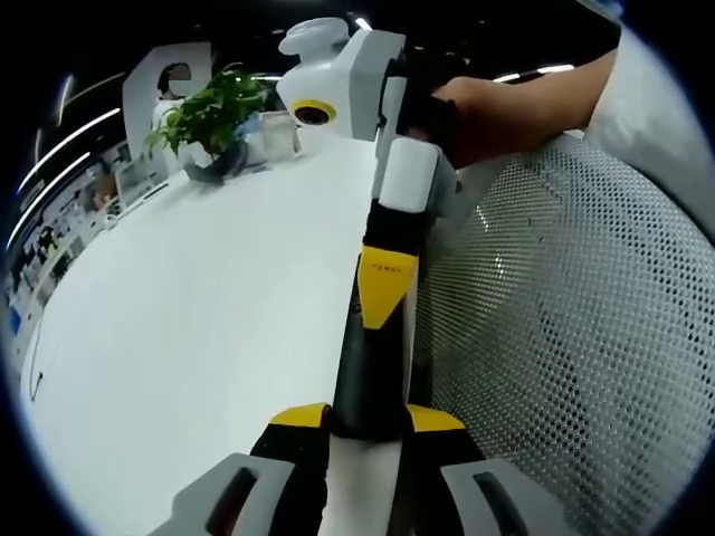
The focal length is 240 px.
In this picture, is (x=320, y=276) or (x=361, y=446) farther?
(x=320, y=276)

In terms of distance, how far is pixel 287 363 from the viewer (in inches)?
5.63

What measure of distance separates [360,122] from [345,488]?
206 mm

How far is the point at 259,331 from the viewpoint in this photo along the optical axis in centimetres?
16.1

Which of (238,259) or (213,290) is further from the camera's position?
(238,259)

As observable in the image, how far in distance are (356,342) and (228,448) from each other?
0.105m

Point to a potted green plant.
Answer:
[212, 111]

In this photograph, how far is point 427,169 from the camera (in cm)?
8.6

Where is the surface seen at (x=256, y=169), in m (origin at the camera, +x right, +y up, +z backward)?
(-0.284, 0.293, -0.485)

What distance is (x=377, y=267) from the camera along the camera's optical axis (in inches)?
4.25

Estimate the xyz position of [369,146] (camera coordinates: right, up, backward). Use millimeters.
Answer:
(-4, 402, -593)

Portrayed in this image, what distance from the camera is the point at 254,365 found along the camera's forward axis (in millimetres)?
140

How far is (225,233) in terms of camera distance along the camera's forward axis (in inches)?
10.43

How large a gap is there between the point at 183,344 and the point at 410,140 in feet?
0.697

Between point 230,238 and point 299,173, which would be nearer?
point 230,238

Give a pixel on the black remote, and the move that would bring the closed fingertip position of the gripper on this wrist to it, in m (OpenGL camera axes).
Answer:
(364, 374), offset (0.000, 0.008, 0.015)

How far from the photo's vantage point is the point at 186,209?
13.89 inches

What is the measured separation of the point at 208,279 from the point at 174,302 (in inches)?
1.80

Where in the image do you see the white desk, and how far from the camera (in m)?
[190, 313], 0.170 m

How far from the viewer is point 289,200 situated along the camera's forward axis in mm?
324
